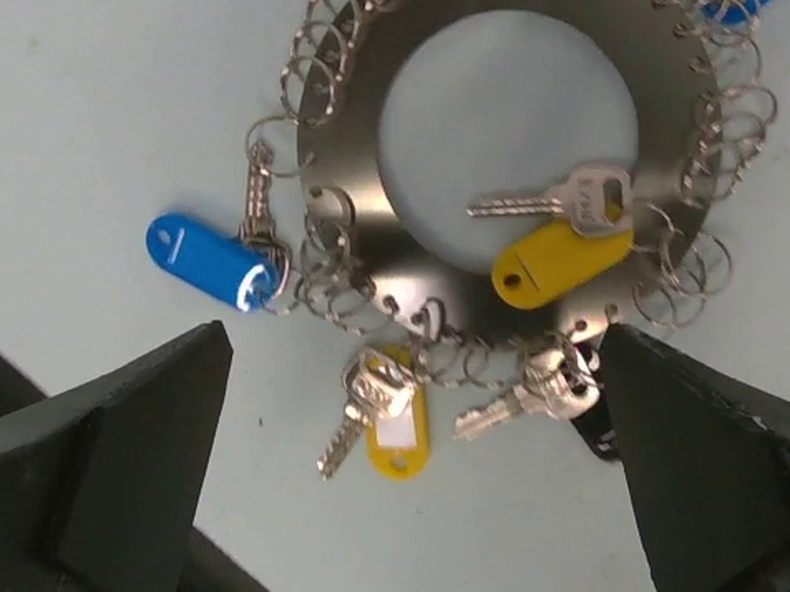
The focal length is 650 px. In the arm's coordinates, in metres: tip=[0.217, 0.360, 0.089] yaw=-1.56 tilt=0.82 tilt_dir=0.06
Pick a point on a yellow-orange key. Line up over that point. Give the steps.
Yellow-orange key: pixel (553, 261)
Spot straight below the gripper: (428, 299)
Offset right in the image ≈ 0.041 m
Offset up in the image ≈ 0.014 m
Image right, in the arm's axes = (cos(yaw), sin(yaw)) = (cos(-1.56), sin(-1.56)) = (0.011, -1.000)
Image up, in the arm's axes = (-sin(yaw), cos(yaw)) = (1.000, 0.011)
Move = offset right × image right + offset up × image up = 0.041 × (0.011, -1.000) + 0.014 × (1.000, 0.011) = (0.014, -0.041) m
New position = tip + move = (0.217, 0.360) + (0.014, -0.041) = (0.231, 0.319) m
Distance to move = √(0.014² + (-0.041)²) = 0.043 m
Lined up before the move (within 0.02 m)? 0.043 ≥ 0.02, so no
